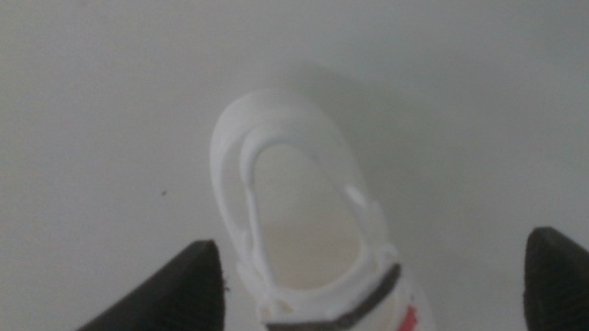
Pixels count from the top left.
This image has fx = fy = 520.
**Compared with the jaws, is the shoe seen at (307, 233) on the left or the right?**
left

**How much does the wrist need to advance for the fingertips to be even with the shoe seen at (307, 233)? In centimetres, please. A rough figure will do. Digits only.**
7

